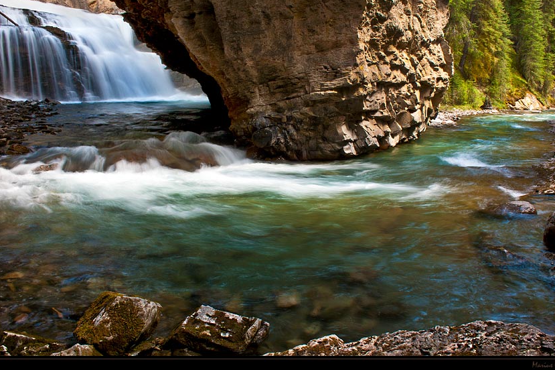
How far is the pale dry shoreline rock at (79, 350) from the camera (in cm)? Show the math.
Opposite edges: (51, 354), (102, 354)
Physical size ≈ 37.1 cm
Apparent size = 102 - 51 = 51 px
Focal length ≈ 390 px
Depth = focal length × physical size / apparent size = 390 × 37.1 / 51 = 283.7 cm
